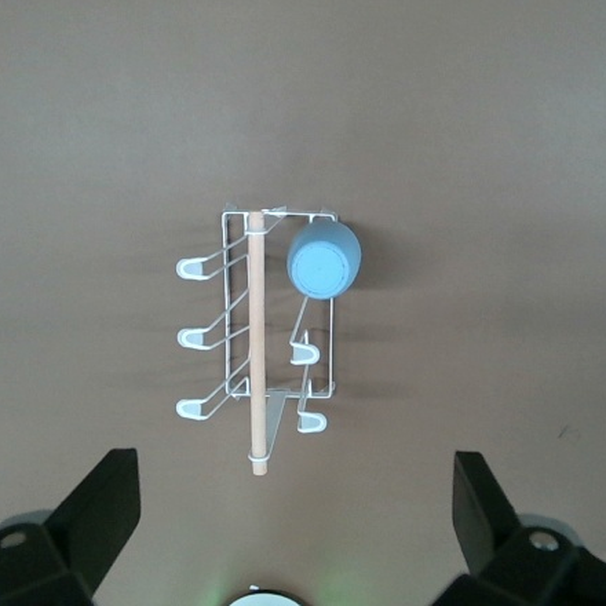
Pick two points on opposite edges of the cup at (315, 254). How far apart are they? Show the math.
Real span ~ 6.4 cm
Opposite edges: (293, 243), (355, 275)
Span in pixels = sqrt((355 - 293)**2 + (275 - 243)**2) = 70 px
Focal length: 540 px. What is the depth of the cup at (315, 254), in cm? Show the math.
Distance = focal length * real span / span in pixels = 540 * 6.4 / 70 = 49.4 cm
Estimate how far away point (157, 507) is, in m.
0.719
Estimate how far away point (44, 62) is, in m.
0.610
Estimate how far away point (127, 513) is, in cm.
14.4
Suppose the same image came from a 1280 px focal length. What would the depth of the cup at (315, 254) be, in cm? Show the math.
Distance = focal length * real span / span in pixels = 1280 * 6.4 / 70 = 117.0 cm
